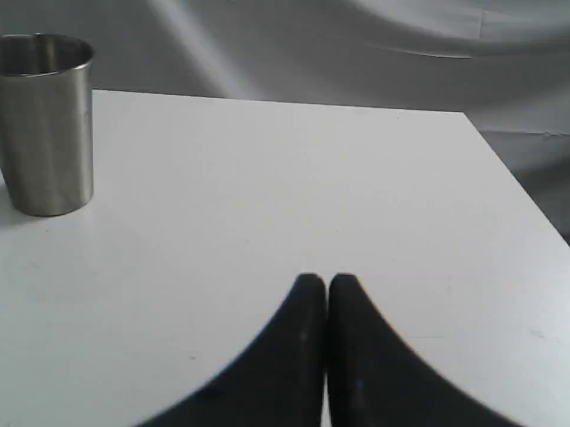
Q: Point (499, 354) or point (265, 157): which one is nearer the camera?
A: point (499, 354)
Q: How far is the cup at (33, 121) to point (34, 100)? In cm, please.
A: 1.7 cm
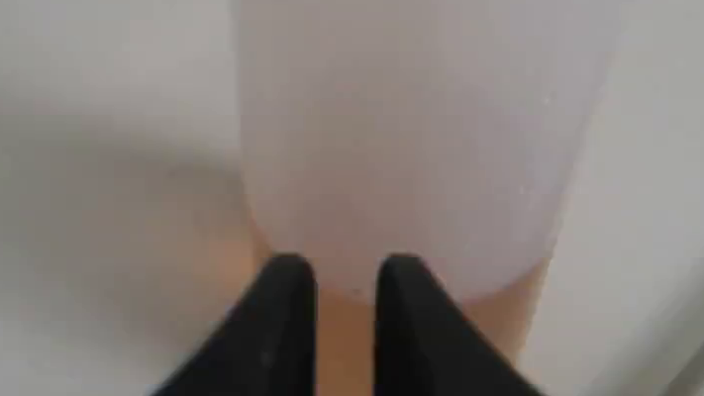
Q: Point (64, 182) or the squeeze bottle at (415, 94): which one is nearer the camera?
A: the squeeze bottle at (415, 94)
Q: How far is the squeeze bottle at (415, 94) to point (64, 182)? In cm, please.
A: 15.7 cm
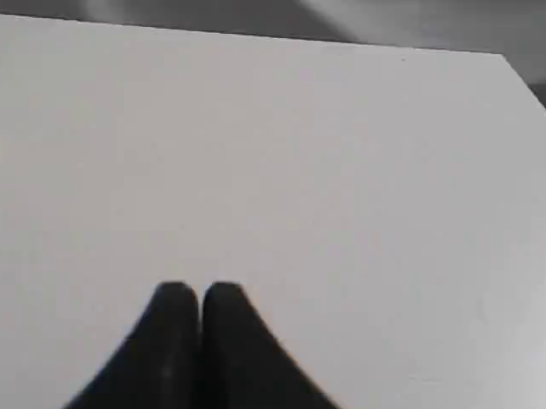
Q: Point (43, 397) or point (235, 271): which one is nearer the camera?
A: point (43, 397)
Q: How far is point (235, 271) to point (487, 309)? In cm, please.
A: 13.7 cm
